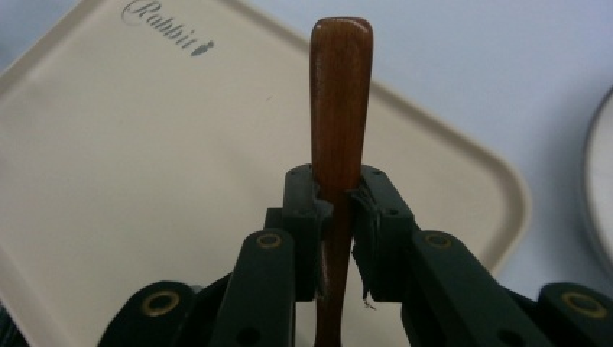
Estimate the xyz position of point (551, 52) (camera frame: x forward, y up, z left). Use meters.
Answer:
(0.209, 0.081, -0.165)

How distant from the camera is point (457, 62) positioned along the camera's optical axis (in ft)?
0.714

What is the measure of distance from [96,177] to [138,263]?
78 millimetres

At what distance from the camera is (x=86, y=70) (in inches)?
10.53

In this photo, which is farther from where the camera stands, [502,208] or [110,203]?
[110,203]

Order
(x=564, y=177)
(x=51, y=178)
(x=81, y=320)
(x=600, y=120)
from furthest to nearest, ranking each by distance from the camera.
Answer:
(x=51, y=178) > (x=81, y=320) > (x=564, y=177) > (x=600, y=120)

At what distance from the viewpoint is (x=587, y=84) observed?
20.0 centimetres

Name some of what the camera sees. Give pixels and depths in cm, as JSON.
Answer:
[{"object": "tray", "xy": [143, 158], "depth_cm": 23.4}]

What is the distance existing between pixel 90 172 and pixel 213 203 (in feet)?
0.347

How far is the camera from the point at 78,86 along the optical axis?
0.264 m

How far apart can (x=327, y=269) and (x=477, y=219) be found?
128 millimetres

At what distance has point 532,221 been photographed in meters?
0.182

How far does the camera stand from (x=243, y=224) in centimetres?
20.7

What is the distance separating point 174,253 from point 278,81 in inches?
5.54

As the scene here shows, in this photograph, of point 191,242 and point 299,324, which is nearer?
point 299,324

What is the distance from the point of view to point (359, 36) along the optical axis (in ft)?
0.243

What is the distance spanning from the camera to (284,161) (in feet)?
0.703

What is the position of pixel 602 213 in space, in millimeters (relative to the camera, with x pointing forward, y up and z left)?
(169, -22, -160)
